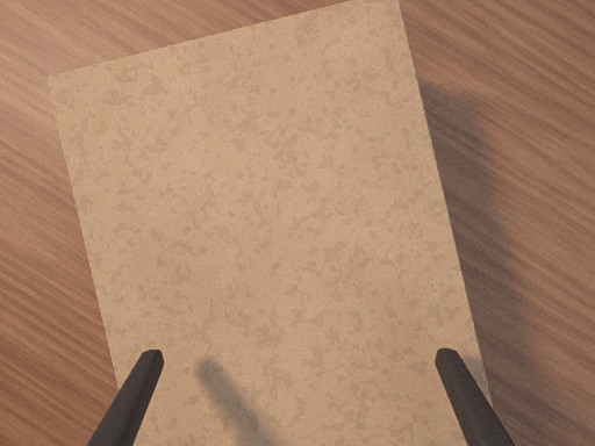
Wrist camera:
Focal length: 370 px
(1) Distance of the point at [288, 96] from camera < 20 centimetres?
1. No 2. Yes
Solution: 2.
(2) What's the range from the camera to the box at [272, 232]?
1. 24 centimetres 2. 15 centimetres
Solution: 2.
(3) Give an estimate of the distance between the point at [568, 234] and the box at [272, 232].
1. 17 centimetres 2. 25 centimetres
Solution: 1.
(4) The point at [163, 0]: more than 30 centimetres from the lens or not?
1. No 2. Yes
Solution: 1.
